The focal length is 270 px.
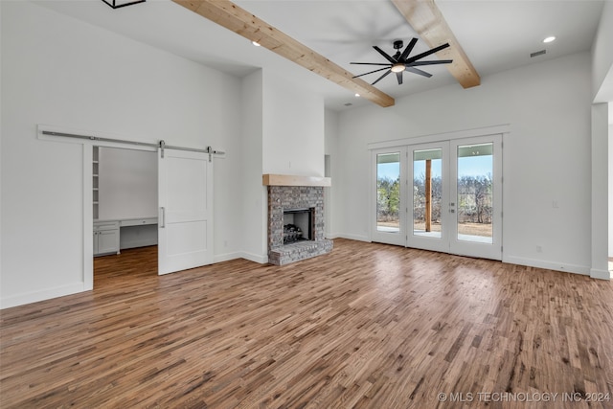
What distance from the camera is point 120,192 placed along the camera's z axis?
6.57 meters

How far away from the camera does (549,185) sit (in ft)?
15.8

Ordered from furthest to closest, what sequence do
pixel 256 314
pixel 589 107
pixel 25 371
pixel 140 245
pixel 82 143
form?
pixel 140 245 → pixel 589 107 → pixel 82 143 → pixel 256 314 → pixel 25 371

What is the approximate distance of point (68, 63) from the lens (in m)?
3.63

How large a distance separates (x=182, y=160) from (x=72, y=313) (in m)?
2.68

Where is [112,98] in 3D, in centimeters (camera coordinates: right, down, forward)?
(-287, -157, 401)

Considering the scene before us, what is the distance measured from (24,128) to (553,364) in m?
5.95

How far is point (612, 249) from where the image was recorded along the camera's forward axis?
5555 millimetres

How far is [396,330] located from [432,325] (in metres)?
0.43

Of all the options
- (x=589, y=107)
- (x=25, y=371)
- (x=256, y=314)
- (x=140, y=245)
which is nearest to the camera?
(x=25, y=371)

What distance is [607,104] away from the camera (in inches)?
165

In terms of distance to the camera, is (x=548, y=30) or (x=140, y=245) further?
(x=140, y=245)

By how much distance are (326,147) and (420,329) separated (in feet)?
19.2

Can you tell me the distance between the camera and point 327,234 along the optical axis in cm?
791

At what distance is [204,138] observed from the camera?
201 inches

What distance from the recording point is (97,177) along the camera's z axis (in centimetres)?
621

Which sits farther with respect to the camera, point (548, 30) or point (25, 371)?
point (548, 30)

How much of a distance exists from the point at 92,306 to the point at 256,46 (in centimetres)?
432

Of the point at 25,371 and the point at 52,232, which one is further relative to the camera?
the point at 52,232

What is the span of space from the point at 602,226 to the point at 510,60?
313 cm

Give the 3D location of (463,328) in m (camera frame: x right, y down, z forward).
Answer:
(1.58, 1.24, 2.73)

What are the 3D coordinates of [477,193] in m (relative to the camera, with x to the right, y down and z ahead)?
(3.54, -0.22, 5.62)

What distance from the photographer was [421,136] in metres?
6.37
